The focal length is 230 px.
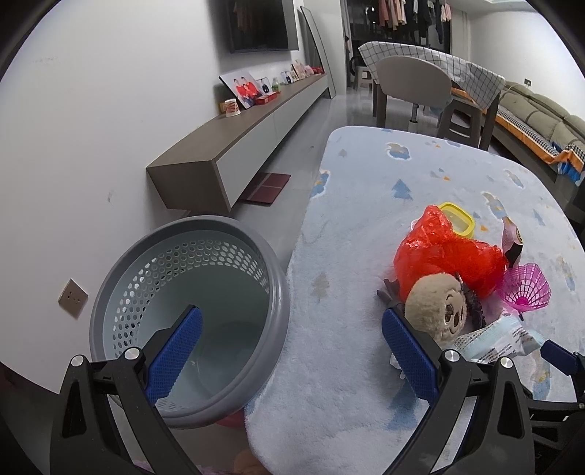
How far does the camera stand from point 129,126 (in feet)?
1.759

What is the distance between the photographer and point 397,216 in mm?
283

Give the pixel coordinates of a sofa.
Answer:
(540, 117)

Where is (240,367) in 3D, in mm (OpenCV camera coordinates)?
(-100, 233, 371)

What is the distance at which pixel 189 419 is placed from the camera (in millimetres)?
125

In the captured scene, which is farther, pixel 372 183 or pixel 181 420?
pixel 372 183

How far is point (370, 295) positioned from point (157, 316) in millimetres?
330

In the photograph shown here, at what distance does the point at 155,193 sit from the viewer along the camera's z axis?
0.731 meters

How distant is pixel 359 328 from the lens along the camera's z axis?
7.46 inches

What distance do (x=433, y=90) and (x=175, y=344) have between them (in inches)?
45.85

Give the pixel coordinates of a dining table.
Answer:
[434, 61]

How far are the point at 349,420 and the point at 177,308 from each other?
0.331m

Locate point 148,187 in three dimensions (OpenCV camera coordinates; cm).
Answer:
(-53.7, -21.3, 69.1)

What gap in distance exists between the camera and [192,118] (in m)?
0.825

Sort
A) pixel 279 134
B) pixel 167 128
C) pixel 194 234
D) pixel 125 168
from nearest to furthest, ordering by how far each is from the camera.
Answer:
pixel 194 234, pixel 125 168, pixel 167 128, pixel 279 134

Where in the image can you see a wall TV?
(261, 24)

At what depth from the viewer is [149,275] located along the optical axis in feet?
0.976

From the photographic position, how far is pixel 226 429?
1.340 feet

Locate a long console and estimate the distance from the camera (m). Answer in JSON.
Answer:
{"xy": [238, 143], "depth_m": 0.699}

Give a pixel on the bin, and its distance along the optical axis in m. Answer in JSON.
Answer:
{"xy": [228, 304], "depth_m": 0.390}

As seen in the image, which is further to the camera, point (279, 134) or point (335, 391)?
point (279, 134)

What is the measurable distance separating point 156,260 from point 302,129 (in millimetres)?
1761
